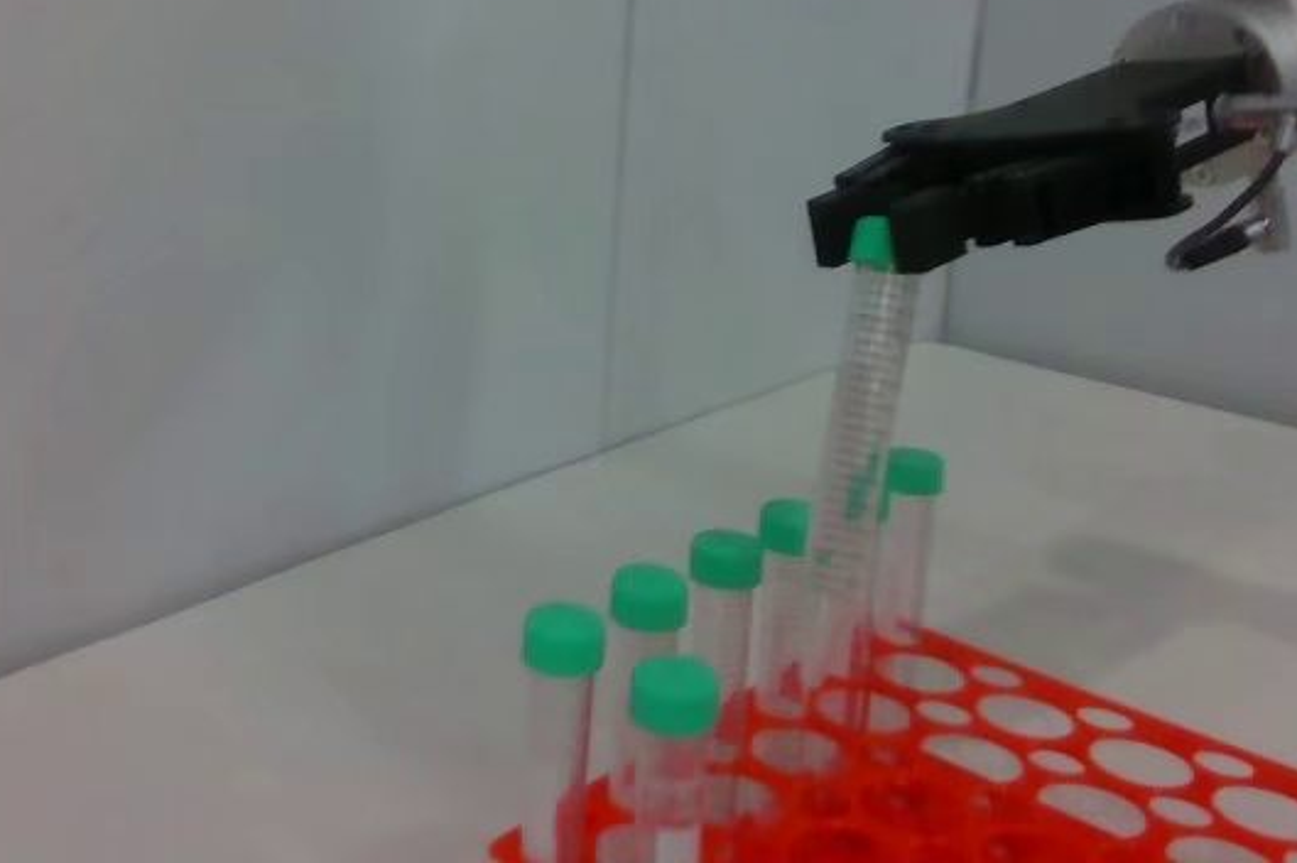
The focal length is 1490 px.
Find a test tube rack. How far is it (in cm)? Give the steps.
Location: (977, 758)
Opposite edges: (749, 746), (1229, 746)
Size in the image = 1229 - 749 = 480 px
Physical size ≈ 15.2 cm
Distance = focal length × physical size / size in the image = 1490 × 15.2 / 480 = 47.2 cm
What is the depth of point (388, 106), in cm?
64.6
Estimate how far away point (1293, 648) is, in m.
0.65
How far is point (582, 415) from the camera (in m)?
0.79
